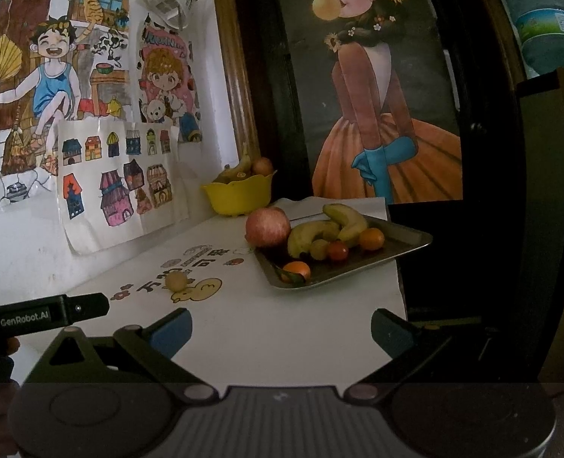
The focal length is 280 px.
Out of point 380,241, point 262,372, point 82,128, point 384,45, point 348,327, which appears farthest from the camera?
point 384,45

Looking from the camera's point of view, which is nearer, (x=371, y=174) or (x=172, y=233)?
(x=172, y=233)

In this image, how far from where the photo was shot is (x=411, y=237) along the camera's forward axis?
33.7 cm

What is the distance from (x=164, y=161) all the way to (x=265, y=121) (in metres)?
0.43

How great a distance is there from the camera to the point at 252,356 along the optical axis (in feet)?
0.66

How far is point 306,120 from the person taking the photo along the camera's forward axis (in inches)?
39.26

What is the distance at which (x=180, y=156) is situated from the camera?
71.1cm

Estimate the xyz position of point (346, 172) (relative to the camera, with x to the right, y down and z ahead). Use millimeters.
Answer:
(242, -211, 1015)

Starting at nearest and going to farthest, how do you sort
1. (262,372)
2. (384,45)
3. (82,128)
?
(262,372)
(82,128)
(384,45)

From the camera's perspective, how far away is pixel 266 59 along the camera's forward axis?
3.150 ft

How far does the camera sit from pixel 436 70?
0.81 meters

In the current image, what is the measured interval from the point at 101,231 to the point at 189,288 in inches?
10.37

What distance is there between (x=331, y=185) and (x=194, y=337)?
2.939 feet

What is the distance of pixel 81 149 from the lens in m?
0.41

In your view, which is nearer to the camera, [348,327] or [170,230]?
[348,327]

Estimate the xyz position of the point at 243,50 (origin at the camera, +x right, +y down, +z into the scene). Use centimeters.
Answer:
(-12.4, -59.2, 78.5)

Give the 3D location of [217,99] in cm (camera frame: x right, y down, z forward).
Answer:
(-21.2, -43.5, 84.9)

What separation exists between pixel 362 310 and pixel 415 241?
14.0 centimetres

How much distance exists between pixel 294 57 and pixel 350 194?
58.2 cm

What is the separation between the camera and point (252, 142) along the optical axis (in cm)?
85.3

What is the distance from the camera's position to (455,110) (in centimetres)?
83.0

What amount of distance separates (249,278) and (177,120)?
0.56m

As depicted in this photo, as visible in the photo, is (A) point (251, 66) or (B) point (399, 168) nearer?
(A) point (251, 66)
